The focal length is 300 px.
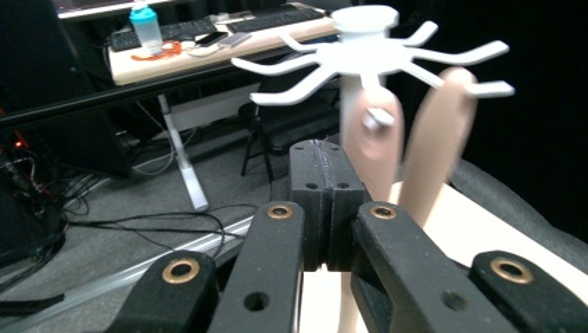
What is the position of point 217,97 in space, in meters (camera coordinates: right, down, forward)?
(-0.435, -0.392, 1.708)

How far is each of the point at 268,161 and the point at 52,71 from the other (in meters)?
0.95

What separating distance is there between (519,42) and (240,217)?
53.46 inches

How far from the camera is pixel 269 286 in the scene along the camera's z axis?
0.178ft

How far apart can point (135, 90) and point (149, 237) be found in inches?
31.50

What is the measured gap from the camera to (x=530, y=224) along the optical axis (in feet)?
4.09

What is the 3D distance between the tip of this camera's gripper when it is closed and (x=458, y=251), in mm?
526

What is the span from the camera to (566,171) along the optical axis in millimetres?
1122

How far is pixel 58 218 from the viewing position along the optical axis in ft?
4.84

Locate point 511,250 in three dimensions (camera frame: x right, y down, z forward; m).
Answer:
(0.384, 0.148, 0.528)

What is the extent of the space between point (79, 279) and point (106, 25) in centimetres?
114.8

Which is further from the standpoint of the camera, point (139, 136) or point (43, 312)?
point (139, 136)

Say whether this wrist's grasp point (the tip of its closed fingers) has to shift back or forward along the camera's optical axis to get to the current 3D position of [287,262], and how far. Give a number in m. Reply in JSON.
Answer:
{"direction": "back", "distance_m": 0.051}

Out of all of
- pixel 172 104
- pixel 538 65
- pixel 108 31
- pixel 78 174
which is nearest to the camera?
pixel 538 65

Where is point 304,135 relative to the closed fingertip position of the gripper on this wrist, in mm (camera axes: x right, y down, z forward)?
(36, -136, 1166)

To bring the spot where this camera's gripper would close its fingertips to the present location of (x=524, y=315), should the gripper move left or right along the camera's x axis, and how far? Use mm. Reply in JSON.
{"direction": "right", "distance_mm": 28}

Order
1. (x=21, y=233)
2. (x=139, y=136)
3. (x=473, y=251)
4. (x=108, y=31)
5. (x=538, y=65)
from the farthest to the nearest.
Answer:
(x=139, y=136)
(x=108, y=31)
(x=21, y=233)
(x=538, y=65)
(x=473, y=251)

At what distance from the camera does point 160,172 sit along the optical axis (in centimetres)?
181.0

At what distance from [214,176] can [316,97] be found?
74.8 centimetres

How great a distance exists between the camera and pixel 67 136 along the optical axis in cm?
158.1

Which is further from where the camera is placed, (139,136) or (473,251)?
(139,136)

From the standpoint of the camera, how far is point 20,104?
139.3cm

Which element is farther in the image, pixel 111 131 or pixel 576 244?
pixel 111 131

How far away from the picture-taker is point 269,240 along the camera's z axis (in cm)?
6.7

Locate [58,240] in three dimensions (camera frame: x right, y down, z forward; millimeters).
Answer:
(-1108, 348, 1408)

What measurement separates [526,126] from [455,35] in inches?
18.83

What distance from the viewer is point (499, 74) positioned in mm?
1205
